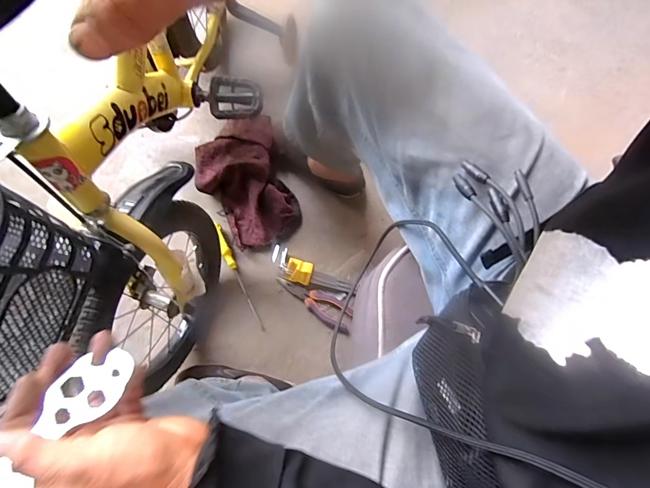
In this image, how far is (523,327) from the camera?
0.767 feet

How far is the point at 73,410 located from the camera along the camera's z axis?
23.3 centimetres

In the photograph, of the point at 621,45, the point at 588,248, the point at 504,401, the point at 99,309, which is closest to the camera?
the point at 588,248

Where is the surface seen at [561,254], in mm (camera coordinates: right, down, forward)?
(145, 6, 222)

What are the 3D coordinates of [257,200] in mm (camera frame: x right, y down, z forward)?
(-145, -93, 773)

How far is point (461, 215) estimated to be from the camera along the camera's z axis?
38.6 centimetres

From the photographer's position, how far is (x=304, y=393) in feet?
1.191

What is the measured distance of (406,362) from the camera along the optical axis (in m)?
0.385

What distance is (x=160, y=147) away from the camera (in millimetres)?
832

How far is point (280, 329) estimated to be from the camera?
77.4 cm

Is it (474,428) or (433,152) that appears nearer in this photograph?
(474,428)

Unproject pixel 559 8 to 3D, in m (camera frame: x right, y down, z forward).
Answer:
(0.628, -0.629, 0.967)

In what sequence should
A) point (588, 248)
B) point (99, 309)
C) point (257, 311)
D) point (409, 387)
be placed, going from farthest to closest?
1. point (257, 311)
2. point (99, 309)
3. point (409, 387)
4. point (588, 248)

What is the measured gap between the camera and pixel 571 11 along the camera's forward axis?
977mm

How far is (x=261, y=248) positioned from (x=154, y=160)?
0.324m

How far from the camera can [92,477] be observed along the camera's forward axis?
0.644ft

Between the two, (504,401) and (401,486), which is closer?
(504,401)

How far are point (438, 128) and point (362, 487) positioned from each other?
1.070ft

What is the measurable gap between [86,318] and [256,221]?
1.328 feet

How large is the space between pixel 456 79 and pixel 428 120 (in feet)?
0.150

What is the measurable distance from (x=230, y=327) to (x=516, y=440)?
0.652 m

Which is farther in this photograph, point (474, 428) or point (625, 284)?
point (474, 428)

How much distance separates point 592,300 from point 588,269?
0.059ft
